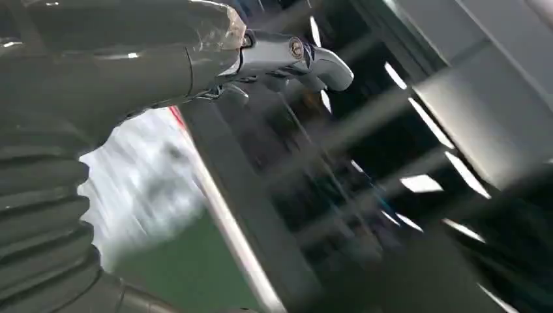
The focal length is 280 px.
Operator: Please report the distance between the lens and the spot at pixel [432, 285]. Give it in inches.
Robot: 11.8 inches.
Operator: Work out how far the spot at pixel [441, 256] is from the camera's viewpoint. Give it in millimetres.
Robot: 302 millimetres.
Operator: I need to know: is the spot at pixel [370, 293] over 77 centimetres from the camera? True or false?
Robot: False.
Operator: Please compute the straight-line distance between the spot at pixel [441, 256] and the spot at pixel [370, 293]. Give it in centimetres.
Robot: 8.8 centimetres.
